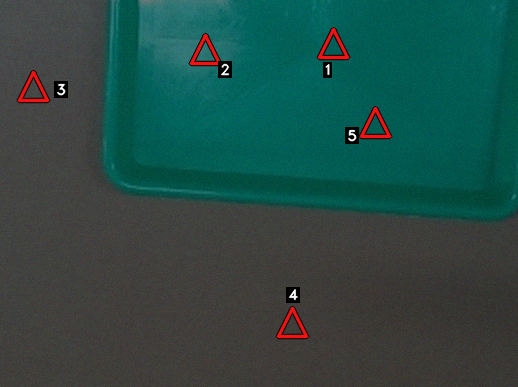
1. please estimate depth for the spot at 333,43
62.0 cm
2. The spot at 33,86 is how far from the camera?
63.4 cm
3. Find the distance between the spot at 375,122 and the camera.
62.9 cm
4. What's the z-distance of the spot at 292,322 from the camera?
66.0 cm
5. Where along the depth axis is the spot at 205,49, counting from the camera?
62.5 cm
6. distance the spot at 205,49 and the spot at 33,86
14.6 cm
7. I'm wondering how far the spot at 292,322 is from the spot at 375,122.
18.1 cm
